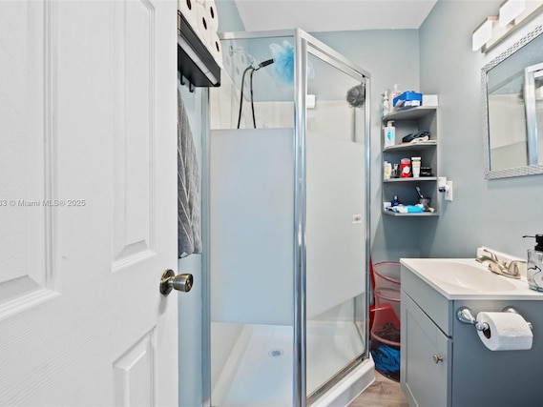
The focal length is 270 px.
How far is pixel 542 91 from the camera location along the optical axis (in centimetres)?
111

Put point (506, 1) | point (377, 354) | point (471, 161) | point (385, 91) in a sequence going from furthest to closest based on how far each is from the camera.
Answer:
point (385, 91)
point (377, 354)
point (471, 161)
point (506, 1)

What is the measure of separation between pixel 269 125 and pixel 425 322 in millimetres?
1133

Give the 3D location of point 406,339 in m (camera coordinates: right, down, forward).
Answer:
(0.70, 0.71, 1.43)

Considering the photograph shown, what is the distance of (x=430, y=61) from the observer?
207 centimetres

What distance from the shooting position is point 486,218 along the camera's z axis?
4.79ft

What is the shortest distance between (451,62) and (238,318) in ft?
6.78

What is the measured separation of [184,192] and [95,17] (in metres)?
0.52

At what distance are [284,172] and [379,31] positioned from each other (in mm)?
1780

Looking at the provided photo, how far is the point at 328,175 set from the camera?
58.6 inches

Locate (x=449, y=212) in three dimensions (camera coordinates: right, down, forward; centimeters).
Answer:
(118, 6, 184)

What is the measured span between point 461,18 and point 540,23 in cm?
71

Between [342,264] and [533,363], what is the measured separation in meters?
0.83

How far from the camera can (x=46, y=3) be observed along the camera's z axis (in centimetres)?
34

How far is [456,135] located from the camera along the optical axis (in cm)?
175

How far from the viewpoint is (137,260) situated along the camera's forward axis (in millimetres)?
517

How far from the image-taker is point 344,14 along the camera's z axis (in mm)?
2083

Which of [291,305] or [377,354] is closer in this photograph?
[291,305]

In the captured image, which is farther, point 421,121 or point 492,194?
point 421,121

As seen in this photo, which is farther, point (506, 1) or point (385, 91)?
point (385, 91)

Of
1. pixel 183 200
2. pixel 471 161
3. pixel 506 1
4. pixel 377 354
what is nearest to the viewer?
pixel 183 200

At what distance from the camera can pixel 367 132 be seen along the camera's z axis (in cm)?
175

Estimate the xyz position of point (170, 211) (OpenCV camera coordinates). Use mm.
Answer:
(-243, 18, 652)
